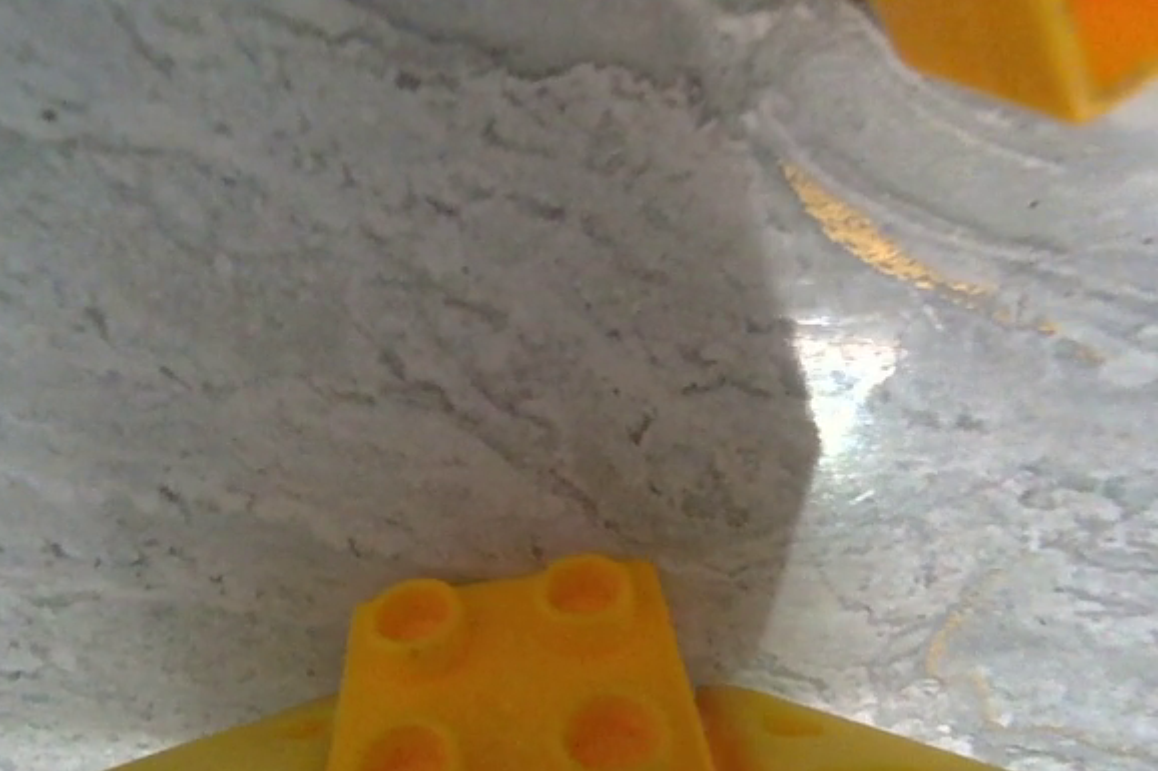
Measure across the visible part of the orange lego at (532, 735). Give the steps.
Physical span ≈ 3.1 cm
Endpoints: (335, 735), (702, 735)
Span in pixels = 702 - 335 = 367 px
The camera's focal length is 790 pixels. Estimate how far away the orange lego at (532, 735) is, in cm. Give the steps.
Depth = focal length · physical span / span in pixels = 790 · 3.1 / 367 = 6.7 cm
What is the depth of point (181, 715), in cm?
9.1
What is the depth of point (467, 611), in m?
0.077
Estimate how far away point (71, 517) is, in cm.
7.5
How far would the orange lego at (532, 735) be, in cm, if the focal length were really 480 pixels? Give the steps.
Depth = focal length · physical span / span in pixels = 480 · 3.1 / 367 = 4.1 cm
